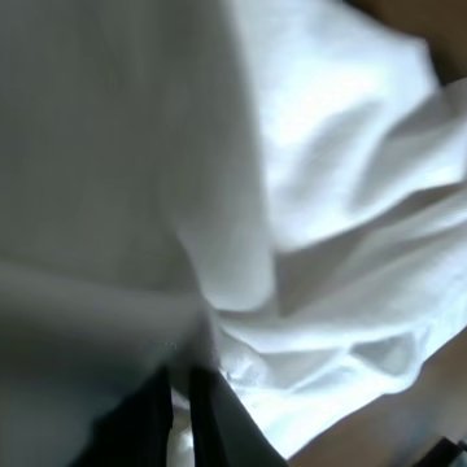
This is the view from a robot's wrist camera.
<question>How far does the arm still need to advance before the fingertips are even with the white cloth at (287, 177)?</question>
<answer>1.3 in</answer>
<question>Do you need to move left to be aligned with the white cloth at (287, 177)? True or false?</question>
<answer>false</answer>
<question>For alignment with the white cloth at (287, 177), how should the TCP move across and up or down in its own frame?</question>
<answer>1.1 in right, then 1.5 in up</answer>
